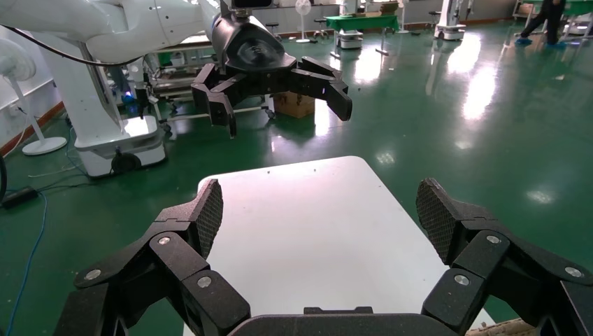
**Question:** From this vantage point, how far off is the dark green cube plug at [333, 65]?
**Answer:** I can't tell, because I don't see any dark green cube plug.

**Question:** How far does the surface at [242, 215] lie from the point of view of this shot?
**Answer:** 2.9 feet

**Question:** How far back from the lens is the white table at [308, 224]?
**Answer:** 2.8 feet

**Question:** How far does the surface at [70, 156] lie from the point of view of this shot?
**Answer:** 8.3 feet

